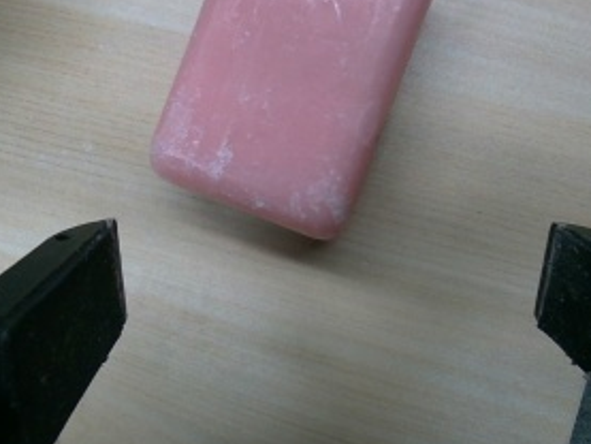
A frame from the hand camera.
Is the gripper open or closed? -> Open
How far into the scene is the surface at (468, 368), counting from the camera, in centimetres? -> 13.3
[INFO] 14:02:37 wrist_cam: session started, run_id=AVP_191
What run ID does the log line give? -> AVP_191
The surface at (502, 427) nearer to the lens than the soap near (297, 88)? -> no
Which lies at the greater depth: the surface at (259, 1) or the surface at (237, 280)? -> surface at (237, 280)
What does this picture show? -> A pink, rounded rectangular block that looks like a bar of soap lies on a pale wood-grain surface, with dark gripper fingers at the left and right edges.
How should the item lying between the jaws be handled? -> Grip gently by its sides
